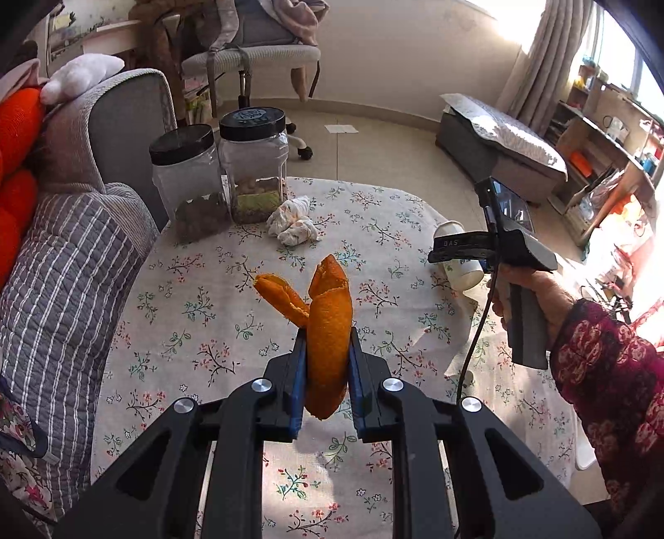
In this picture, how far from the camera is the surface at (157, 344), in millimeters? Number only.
250
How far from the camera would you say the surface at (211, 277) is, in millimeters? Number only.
317
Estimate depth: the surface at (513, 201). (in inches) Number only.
9.0
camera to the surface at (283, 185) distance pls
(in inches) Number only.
14.8
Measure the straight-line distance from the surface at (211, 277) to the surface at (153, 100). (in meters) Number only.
0.333
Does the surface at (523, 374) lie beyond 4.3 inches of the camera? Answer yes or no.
yes
